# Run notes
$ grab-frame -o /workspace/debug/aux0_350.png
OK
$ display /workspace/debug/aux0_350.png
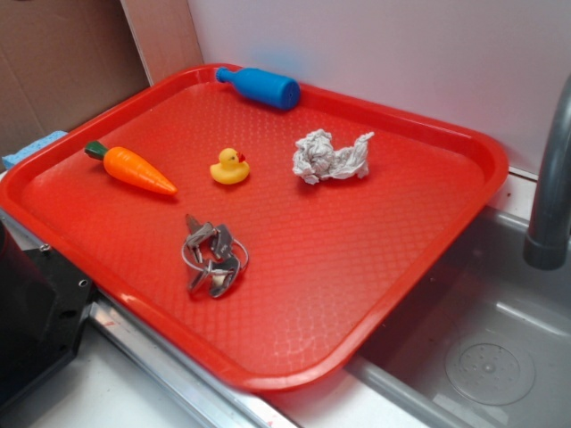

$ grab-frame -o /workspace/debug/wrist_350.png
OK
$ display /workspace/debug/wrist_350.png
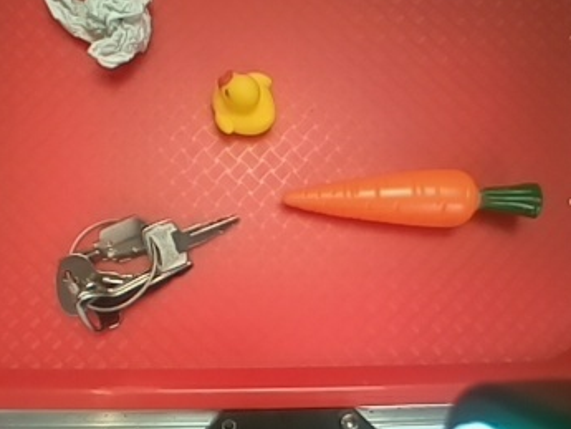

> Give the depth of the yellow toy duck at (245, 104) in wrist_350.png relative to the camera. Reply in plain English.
Looks like 27.2 cm.
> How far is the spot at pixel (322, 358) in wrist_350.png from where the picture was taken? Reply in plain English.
Looks like 27.7 cm.
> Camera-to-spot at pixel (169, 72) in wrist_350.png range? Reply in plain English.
Maybe 29.3 cm.
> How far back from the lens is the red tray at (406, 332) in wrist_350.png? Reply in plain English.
That's 28.4 cm.
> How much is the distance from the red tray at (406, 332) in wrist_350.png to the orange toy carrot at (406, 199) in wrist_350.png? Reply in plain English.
It's about 6.9 cm.
